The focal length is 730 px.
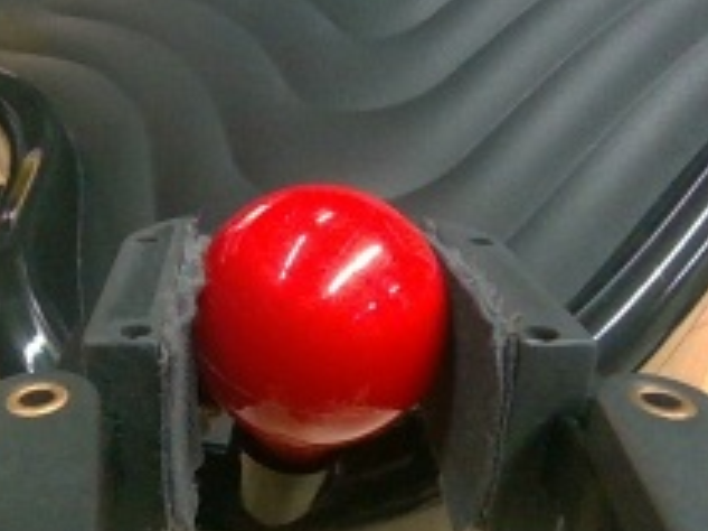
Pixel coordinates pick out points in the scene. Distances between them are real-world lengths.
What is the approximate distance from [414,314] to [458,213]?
7.8 centimetres

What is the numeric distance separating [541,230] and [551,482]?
8.5cm

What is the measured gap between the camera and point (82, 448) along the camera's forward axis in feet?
0.206

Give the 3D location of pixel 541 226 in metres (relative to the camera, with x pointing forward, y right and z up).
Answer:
(0.160, 0.038, 0.008)

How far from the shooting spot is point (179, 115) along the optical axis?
0.191 metres

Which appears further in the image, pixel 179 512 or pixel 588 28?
pixel 588 28

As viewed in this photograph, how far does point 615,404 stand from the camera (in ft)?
0.249

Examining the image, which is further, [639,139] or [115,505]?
[639,139]

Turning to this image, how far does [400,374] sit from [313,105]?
11.7 cm

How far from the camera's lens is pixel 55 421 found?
0.216 ft

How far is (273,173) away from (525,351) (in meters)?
0.110

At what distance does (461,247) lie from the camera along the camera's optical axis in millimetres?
101

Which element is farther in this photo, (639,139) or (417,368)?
(639,139)

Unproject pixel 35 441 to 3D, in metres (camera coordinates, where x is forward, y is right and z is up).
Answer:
(0.063, -0.029, -0.016)

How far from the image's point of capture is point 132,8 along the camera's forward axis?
8.88 inches

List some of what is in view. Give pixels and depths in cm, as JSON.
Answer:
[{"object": "red knob", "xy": [323, 314], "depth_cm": 8.3}]

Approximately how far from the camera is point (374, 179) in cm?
17.2

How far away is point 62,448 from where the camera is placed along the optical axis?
2.46 inches
